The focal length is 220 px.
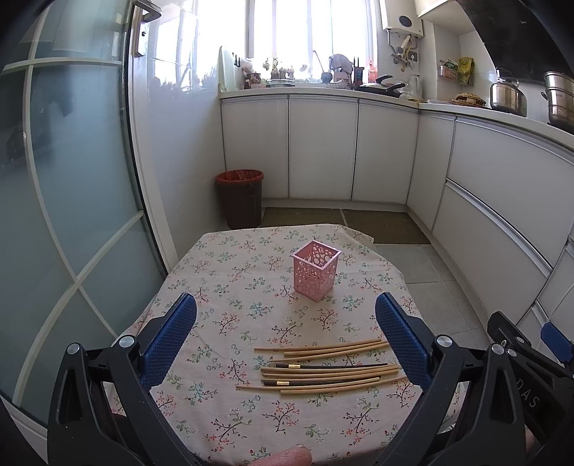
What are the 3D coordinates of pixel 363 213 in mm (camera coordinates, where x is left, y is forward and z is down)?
(-512, 1424, -140)

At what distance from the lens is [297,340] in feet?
1.268

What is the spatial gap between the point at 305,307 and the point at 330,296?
0.066m

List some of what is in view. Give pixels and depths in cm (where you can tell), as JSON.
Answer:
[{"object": "red liner", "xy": [240, 176]}, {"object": "pink perforated holder", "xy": [316, 273], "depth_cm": 42.8}, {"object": "glass sliding door", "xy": [72, 215]}, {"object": "floral tablecloth", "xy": [230, 280], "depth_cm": 52.9}]

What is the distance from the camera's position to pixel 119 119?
0.324m

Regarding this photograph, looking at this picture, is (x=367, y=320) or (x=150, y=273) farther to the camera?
(x=150, y=273)

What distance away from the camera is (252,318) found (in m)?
0.431

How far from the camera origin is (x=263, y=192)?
1.420 metres

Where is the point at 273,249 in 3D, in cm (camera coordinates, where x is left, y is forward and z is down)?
(3.8, 63.4, 4.3)

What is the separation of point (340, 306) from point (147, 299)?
0.485m

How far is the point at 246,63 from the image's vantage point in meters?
1.364

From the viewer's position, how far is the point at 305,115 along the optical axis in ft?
3.738

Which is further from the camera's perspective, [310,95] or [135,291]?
[310,95]

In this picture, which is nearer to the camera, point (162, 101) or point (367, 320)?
point (367, 320)

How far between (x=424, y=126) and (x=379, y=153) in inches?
13.71

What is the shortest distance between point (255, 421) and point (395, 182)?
1.443m

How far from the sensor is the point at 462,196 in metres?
0.750

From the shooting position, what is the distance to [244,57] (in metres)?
1.374
